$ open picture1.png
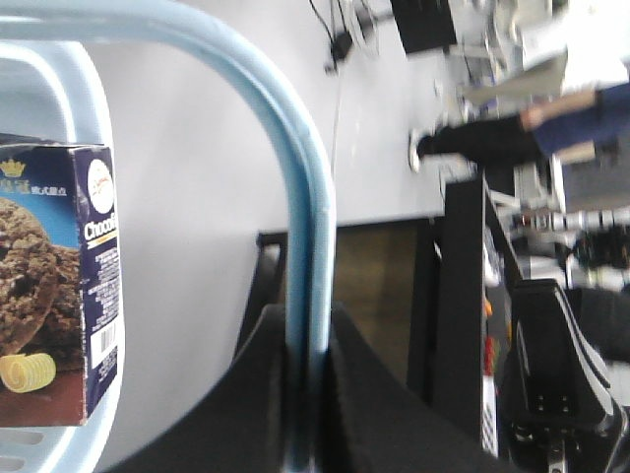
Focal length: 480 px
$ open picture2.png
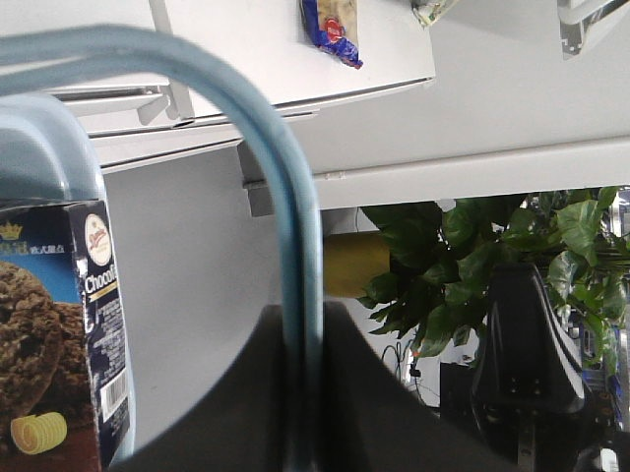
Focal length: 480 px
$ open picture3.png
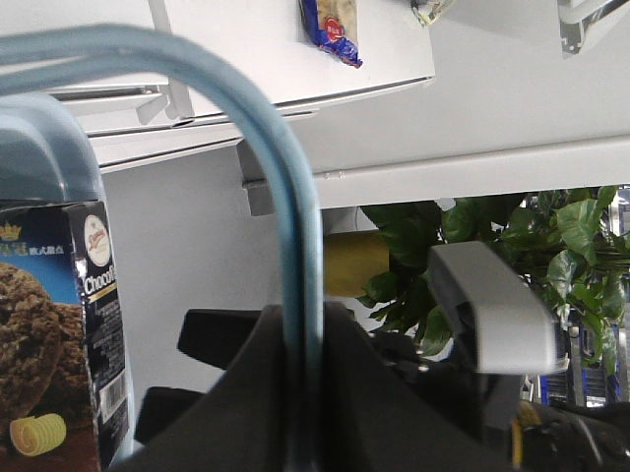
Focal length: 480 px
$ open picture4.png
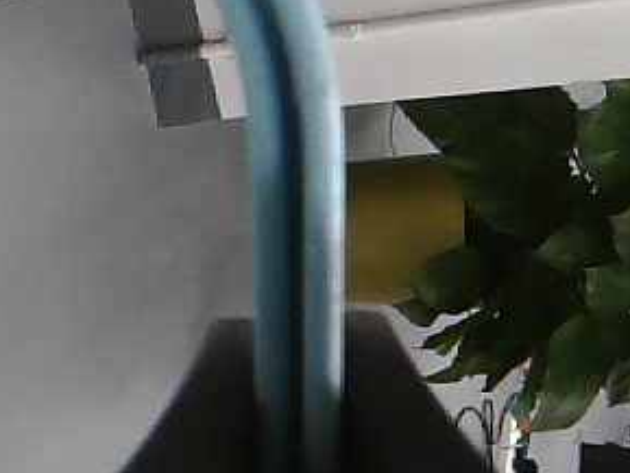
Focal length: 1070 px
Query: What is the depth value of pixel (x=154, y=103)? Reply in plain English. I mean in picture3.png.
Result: From the lens, pixel (x=154, y=103) is about 423 millimeters away.
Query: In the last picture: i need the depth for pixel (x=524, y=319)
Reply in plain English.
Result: The depth of pixel (x=524, y=319) is 1795 millimeters.
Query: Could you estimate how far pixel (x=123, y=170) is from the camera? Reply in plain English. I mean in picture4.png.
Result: The distance between the lens and pixel (x=123, y=170) is 1571 millimeters.
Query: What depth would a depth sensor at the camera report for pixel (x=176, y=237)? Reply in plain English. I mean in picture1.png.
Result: The z-distance from the camera to pixel (x=176, y=237) is 1358 millimeters.
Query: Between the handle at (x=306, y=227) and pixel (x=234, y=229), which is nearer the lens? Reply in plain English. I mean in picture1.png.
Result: Looking at pixel (x=234, y=229) and the handle at (x=306, y=227), the camera sits closer to the handle at (x=306, y=227).
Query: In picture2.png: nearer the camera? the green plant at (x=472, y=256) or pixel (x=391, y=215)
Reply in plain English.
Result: Looking at the green plant at (x=472, y=256) and pixel (x=391, y=215), the camera sits closer to the green plant at (x=472, y=256).
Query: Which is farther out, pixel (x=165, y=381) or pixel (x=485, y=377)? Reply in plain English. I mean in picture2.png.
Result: Comparing pixel (x=485, y=377) and pixel (x=165, y=381), the more distant object is pixel (x=165, y=381).
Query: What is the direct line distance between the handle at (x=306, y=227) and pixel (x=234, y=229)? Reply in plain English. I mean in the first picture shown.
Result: Pixel (x=234, y=229) lies at a distance from the handle at (x=306, y=227) of about 1492 millimeters.
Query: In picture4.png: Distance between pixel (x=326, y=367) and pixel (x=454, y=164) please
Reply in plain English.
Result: The segment joining pixel (x=326, y=367) and pixel (x=454, y=164) has a length of 1668 millimeters.
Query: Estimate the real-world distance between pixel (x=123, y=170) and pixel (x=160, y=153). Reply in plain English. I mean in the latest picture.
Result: As the crow flies, pixel (x=123, y=170) to pixel (x=160, y=153) is 106 millimeters.
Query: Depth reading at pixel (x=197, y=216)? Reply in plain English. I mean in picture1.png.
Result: Pixel (x=197, y=216) has a depth from the camera of 1434 millimeters.
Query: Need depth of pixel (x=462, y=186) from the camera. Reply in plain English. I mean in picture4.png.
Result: The camera is separated from pixel (x=462, y=186) by 1736 millimeters.
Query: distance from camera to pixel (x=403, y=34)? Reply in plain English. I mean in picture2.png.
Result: The distance from the camera to pixel (x=403, y=34) is 970 millimeters.
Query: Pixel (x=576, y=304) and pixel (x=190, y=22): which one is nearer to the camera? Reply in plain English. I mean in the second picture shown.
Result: The nearer to the camera, of pixel (x=576, y=304) and pixel (x=190, y=22), is pixel (x=190, y=22).
